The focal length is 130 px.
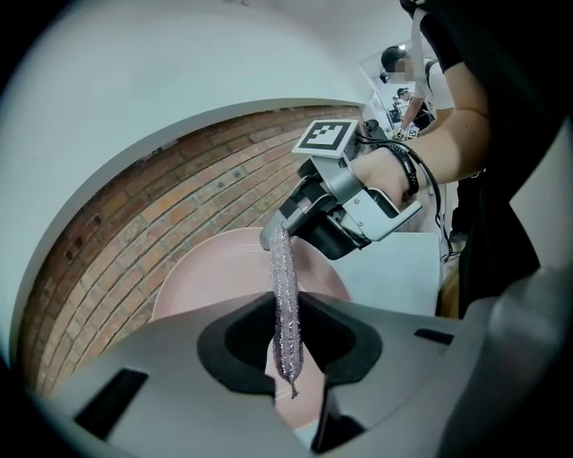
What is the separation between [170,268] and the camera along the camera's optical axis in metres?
0.382

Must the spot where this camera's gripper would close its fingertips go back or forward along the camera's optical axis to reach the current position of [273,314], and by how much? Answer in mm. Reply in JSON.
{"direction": "back", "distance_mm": 19}

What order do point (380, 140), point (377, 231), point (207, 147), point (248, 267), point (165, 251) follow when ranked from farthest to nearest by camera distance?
1. point (207, 147)
2. point (165, 251)
3. point (248, 267)
4. point (380, 140)
5. point (377, 231)

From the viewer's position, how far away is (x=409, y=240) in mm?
370

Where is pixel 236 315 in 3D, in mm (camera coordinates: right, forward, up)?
(-27, 64, -48)

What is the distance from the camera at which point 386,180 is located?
11.7 centimetres

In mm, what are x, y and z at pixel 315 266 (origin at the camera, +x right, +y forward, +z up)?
(37, 162, -49)

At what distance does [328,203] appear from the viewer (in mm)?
151

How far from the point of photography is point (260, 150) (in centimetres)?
61.9

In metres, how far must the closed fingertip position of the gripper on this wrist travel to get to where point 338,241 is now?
0.097

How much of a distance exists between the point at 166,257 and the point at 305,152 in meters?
0.533

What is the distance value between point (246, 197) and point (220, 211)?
0.131 meters

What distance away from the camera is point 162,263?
0.368 meters

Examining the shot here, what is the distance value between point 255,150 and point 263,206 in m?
0.280

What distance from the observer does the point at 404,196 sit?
0.400 ft

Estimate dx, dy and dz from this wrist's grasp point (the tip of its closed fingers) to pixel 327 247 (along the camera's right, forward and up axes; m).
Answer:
(0.049, 0.069, 0.025)

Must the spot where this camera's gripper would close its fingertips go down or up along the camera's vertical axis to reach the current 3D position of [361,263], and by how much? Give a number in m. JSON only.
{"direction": "down", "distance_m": 0.073}

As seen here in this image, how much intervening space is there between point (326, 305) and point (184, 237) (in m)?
0.519

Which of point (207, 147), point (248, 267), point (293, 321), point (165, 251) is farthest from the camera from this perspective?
point (207, 147)

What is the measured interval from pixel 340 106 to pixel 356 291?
197.8cm

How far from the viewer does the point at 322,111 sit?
1.006m

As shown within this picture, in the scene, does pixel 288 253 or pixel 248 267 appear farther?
pixel 248 267

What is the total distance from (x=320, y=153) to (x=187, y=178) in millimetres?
513

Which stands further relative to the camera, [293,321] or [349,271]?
[349,271]

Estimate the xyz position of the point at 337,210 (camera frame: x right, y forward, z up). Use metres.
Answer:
(0.072, 0.178, 0.022)

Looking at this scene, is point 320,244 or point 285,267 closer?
point 285,267

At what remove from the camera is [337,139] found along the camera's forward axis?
4.89 inches
